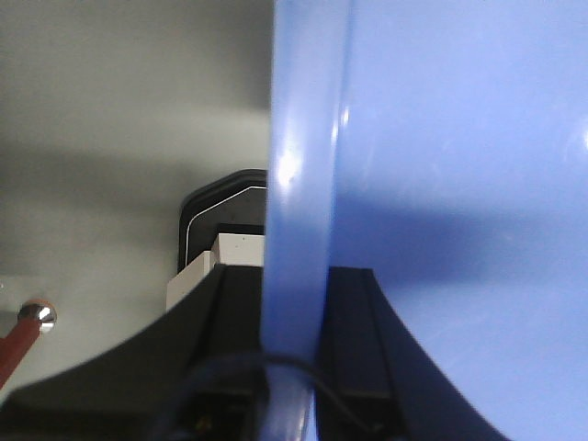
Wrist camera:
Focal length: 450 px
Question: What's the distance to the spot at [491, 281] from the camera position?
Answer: ~5.4 in.

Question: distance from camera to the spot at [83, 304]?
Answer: ~38.4 in.

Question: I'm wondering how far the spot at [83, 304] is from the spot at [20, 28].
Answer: ~26.6 in.

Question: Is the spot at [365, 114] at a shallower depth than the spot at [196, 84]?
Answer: Yes.

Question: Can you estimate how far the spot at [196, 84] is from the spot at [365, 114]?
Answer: ~34.6 in.

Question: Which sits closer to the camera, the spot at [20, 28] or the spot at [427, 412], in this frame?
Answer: The spot at [427, 412].

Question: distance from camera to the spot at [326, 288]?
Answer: ~4.0 in.

